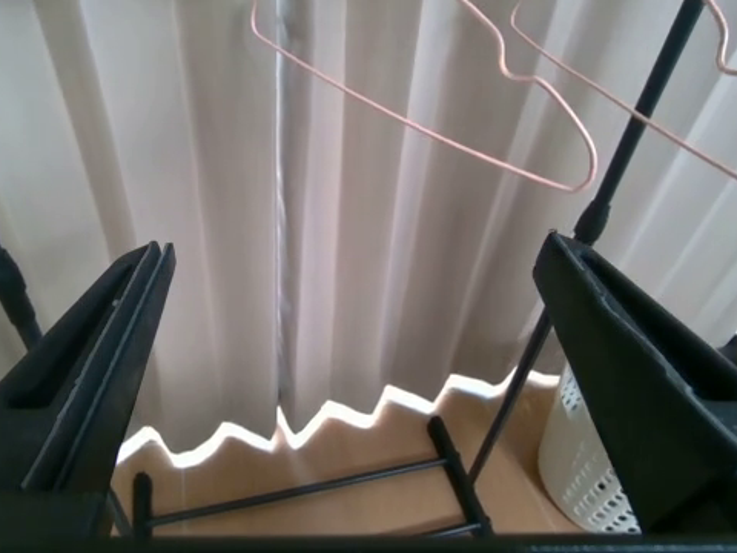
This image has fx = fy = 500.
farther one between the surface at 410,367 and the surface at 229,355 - the surface at 410,367
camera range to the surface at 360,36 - 722 millimetres
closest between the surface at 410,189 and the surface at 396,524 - the surface at 410,189
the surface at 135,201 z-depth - 755 millimetres
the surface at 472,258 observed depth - 1051 millimetres
